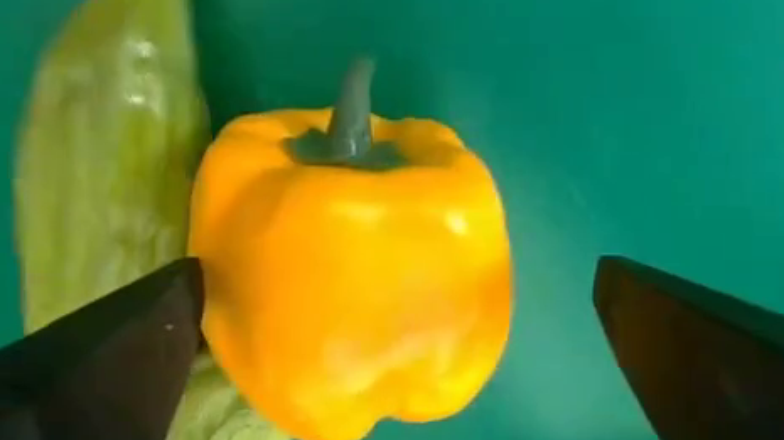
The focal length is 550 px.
**Question:** Say the move that gets the fingers lined up with the yellow pepper. Use cm.
**Answer:** left by 1.1 centimetres; up by 1.4 centimetres

**Question:** depth of the yellow pepper
Use cm.
**Answer:** 9.7 centimetres

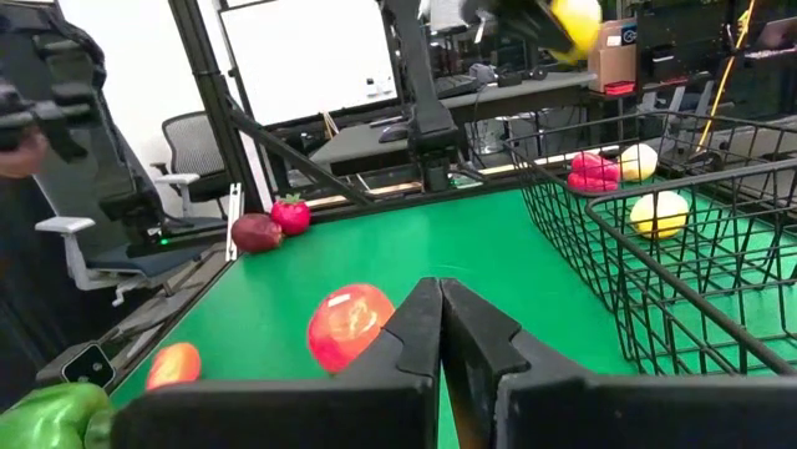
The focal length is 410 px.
**Question:** Say the move that gets the fingers lined up with the pepper near column 45, row 422. Use cm.
**Answer:** left by 25.1 centimetres; down by 16.2 centimetres

**Question:** depth of the pepper near column 45, row 422
Use cm.
**Answer:** 27.0 centimetres

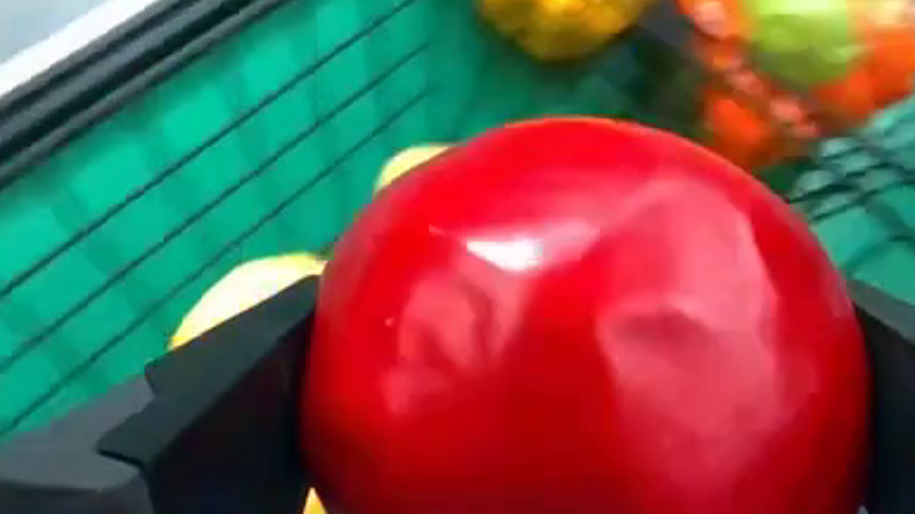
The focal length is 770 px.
**Question:** depth of the red pepper near column 586, row 422
Use cm.
**Answer:** 7.3 centimetres

